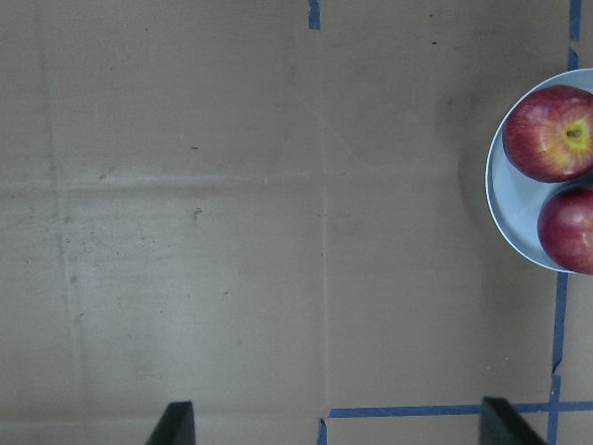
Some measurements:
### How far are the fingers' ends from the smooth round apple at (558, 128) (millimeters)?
316 millimeters

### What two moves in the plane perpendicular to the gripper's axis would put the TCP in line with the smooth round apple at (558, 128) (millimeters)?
right 188 millimeters, up 126 millimeters

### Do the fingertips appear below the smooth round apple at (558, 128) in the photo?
yes

